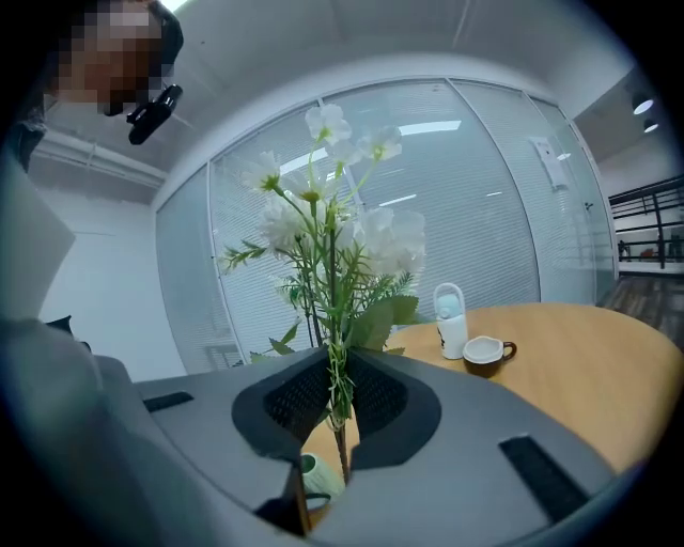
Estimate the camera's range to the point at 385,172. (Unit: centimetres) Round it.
82
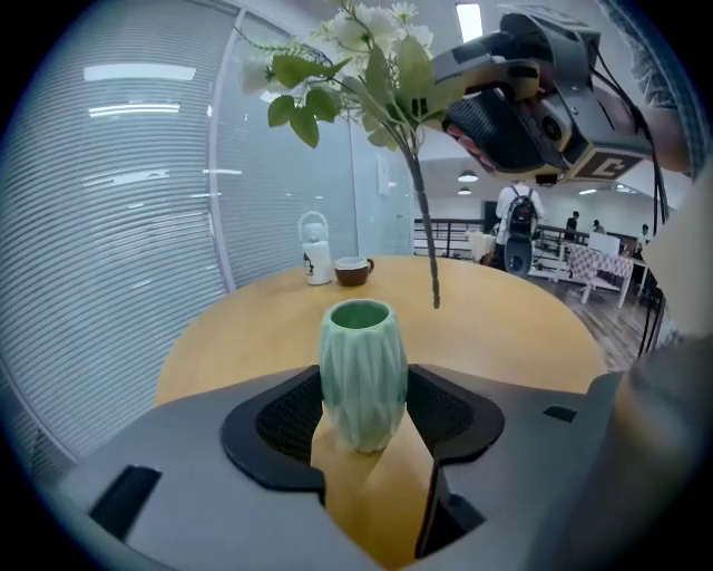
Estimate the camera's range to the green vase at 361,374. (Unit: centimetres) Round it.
7
